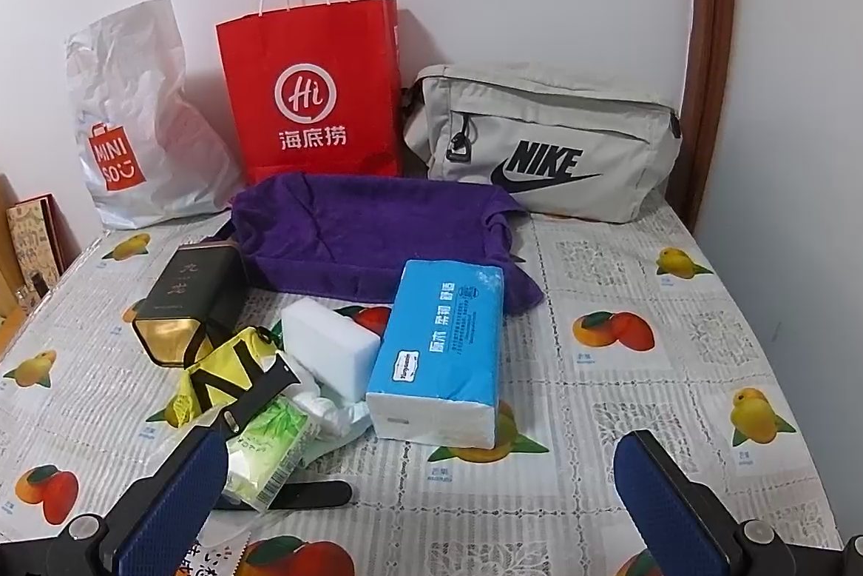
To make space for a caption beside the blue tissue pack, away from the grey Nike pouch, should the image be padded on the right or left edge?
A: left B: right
A
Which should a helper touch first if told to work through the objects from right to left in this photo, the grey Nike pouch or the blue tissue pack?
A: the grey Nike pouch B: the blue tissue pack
A
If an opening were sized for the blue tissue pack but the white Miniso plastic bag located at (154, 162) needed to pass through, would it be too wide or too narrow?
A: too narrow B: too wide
A
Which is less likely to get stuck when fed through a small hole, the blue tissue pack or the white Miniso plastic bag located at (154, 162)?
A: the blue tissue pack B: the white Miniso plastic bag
A
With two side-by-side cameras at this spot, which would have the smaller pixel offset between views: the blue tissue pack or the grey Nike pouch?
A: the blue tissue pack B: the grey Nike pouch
B
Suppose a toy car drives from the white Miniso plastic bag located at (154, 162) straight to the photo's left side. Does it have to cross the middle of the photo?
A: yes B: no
B
